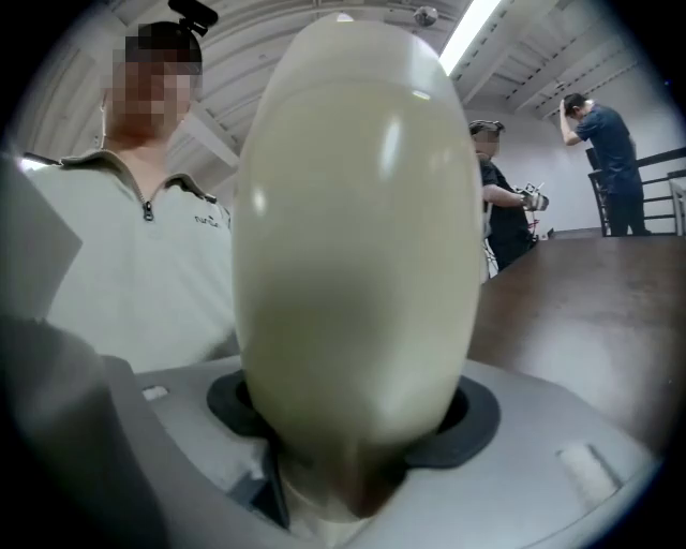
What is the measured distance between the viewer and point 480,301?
0.48 metres

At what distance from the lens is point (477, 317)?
41.7 cm
